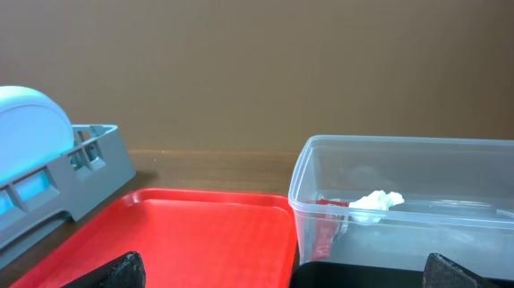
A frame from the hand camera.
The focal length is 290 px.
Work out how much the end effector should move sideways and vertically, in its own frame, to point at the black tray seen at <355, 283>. 2.8 in to the right; 6.3 in down
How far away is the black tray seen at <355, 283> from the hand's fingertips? 8.8 in
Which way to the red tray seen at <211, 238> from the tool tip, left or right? left
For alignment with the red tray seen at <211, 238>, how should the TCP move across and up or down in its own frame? 3.9 in to the left; 7.3 in down
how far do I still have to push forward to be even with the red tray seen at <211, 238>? 9.4 in
